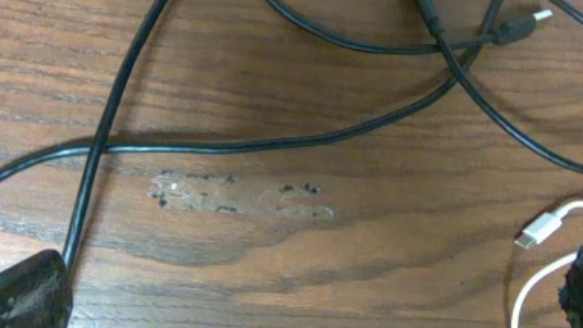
The small plug near (x=515, y=31) lies at roughly 257 millimeters from the camera.
From the hand's current position, the small plug near (x=515, y=31) is to the right.
